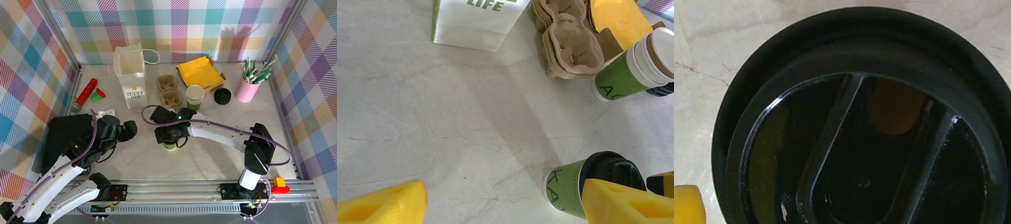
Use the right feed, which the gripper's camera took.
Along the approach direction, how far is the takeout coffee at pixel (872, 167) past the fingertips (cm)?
About 0.7 cm.
